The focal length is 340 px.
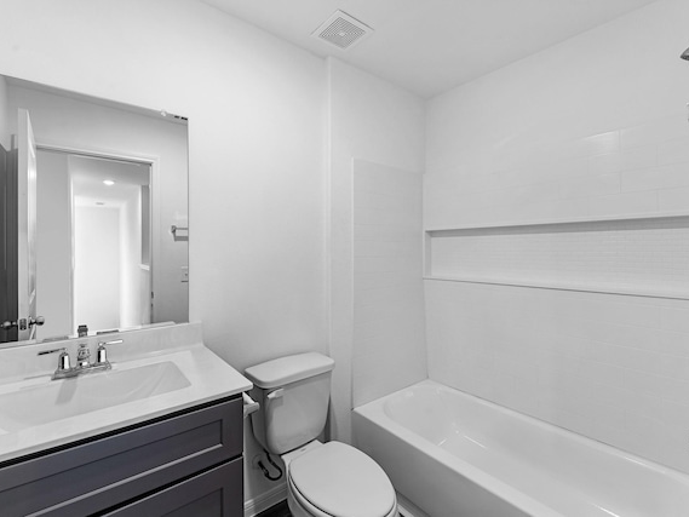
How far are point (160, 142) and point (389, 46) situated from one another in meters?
1.37

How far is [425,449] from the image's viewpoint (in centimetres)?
170

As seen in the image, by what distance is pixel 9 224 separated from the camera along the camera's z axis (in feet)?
3.87

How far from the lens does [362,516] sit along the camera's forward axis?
4.07 feet

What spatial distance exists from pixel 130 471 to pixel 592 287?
2155 millimetres

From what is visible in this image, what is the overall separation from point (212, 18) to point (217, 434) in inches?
71.7

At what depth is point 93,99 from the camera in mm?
1340

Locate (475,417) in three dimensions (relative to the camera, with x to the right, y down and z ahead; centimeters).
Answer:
(84, 103, 224)

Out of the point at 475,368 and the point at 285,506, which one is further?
the point at 475,368

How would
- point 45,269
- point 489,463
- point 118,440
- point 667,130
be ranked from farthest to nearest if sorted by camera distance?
1. point 489,463
2. point 667,130
3. point 45,269
4. point 118,440

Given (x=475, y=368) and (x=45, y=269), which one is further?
(x=475, y=368)

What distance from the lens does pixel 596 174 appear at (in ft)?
5.96

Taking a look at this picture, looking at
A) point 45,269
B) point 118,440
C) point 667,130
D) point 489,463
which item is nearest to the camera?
point 118,440

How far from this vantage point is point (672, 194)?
1589 millimetres

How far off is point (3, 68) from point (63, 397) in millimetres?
1168

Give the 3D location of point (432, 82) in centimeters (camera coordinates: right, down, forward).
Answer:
(61, -123, 241)

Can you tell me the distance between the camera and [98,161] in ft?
4.54

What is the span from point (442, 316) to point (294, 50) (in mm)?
1978

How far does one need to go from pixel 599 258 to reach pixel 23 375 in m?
2.60

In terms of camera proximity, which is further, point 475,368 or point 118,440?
point 475,368

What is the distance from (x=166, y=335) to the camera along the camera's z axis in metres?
1.49

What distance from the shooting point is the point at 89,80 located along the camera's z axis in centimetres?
133

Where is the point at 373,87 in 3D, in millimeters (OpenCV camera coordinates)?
(190, -1133, 2276)
